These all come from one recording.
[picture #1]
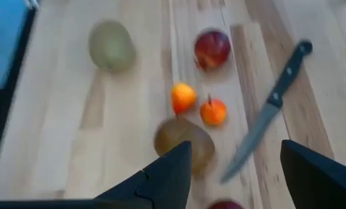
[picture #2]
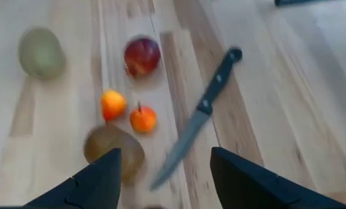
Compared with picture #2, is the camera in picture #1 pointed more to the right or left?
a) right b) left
b
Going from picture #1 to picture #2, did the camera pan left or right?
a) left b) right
b
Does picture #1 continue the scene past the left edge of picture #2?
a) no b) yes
b
